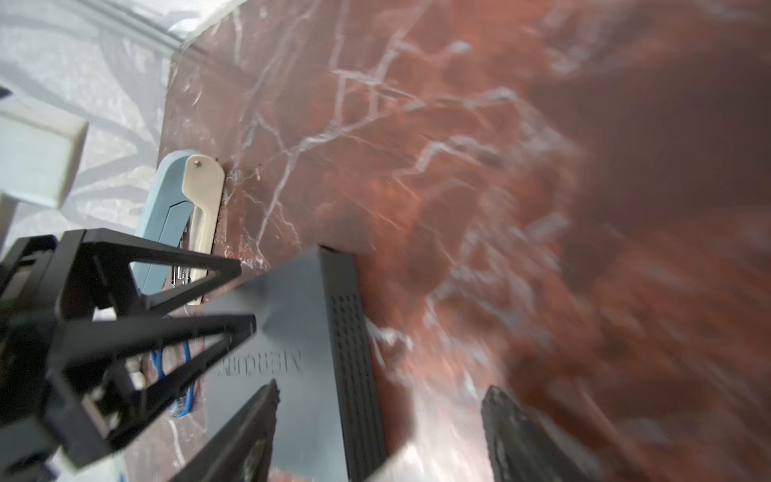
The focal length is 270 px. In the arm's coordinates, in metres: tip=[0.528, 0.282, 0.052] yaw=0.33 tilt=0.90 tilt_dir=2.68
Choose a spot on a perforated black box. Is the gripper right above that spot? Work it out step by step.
Perforated black box: pixel (309, 348)
Where the gripper would land: (425, 372)
Error right in the image ≈ -0.050 m
Error up in the image ≈ 0.006 m
Image right, in the arm's axes = (cos(yaw), sin(yaw)) = (cos(0.33), sin(0.33)) = (0.946, 0.324)
Image up, in the arm's axes = (-sin(yaw), cos(yaw)) = (-0.324, 0.946)
Move = error right · image right + error up · image up = -0.050 · (0.946, 0.324) + 0.006 · (-0.324, 0.946) = (-0.049, -0.011) m
Target = tip + move = (0.528, 0.282) + (-0.049, -0.011) = (0.479, 0.271) m
Length of the move = √((-0.049)² + (-0.011)²) = 0.050 m
Lined up (within 0.02 m)? 0.050 ≥ 0.02, so no
